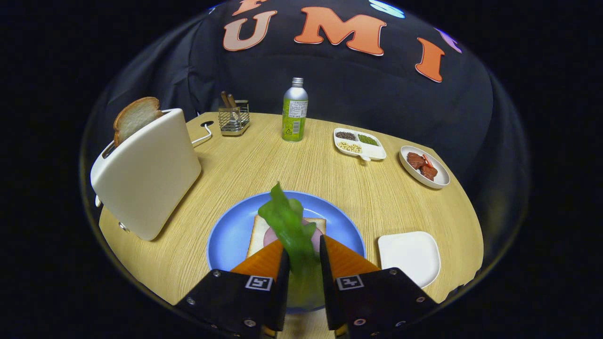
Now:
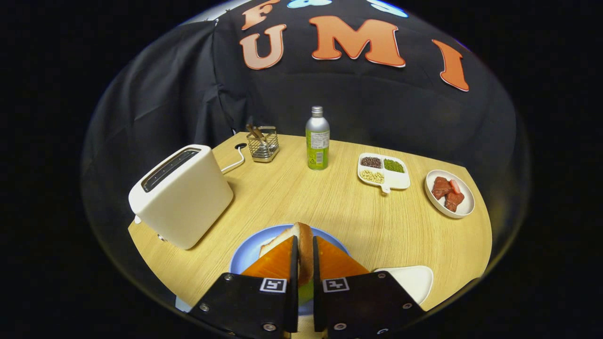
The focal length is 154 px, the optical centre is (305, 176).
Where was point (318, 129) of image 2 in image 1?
[297, 98]
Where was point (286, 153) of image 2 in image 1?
[257, 128]
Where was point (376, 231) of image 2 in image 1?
[365, 198]
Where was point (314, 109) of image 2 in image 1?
[295, 79]
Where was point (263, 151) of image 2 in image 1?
[232, 125]
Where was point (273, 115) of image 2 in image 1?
[243, 95]
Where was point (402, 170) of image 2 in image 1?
[376, 144]
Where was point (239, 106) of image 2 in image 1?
[206, 87]
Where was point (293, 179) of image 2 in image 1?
[267, 151]
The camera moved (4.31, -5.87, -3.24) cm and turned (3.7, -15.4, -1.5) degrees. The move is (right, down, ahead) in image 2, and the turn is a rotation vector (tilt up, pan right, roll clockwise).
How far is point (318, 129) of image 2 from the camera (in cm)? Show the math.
Match in image 1: (297, 98)
Lens distortion: too large to triangulate
Depth by eye ≈ 36.9 cm
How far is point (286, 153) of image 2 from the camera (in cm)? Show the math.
Match in image 1: (257, 128)
Lens distortion: too large to triangulate
Depth by eye ≈ 54.8 cm
